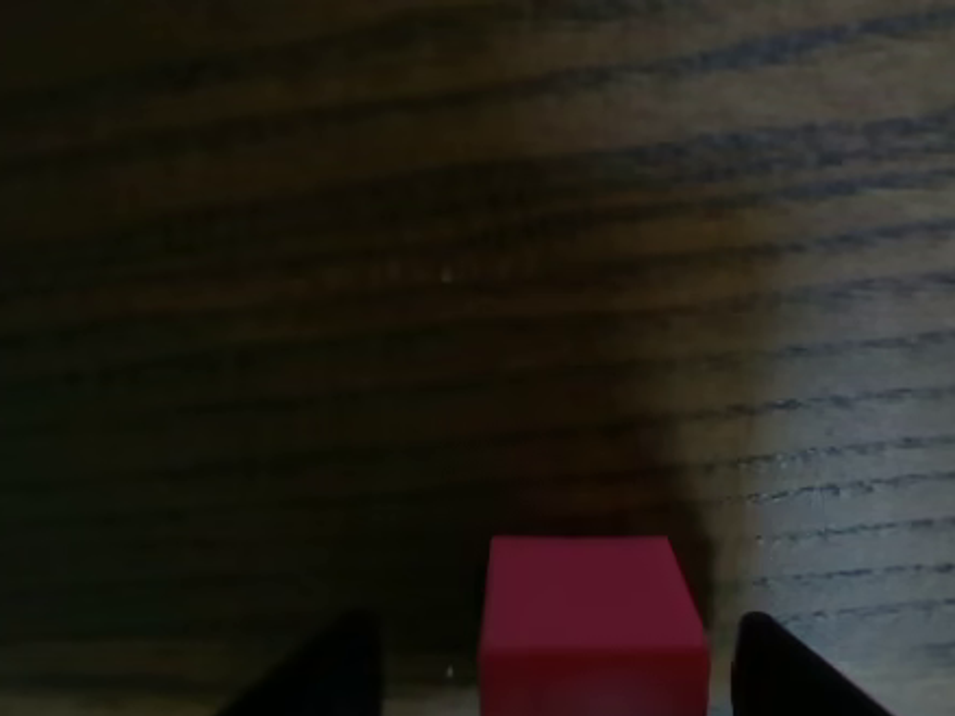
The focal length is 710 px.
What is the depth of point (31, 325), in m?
0.093
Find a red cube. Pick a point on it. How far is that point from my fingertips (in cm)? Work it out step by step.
Where the fingertips would meet: at (549, 654), depth ≈ 9.6 cm
Red cube: at (594, 649), depth ≈ 7.5 cm
Ahead = object depth - fingertip depth = 7.5 - 9.6 = -2.1 cm
Right of the fingertips ≈ 0.5 cm
Down from the fingertips ≈ -0.8 cm
Total distance = √(ahead² + right² + down²) = √((-2.1)² + 0.5² + (-0.8)²) = 2.3 cm
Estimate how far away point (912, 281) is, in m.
0.095
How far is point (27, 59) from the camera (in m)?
0.085
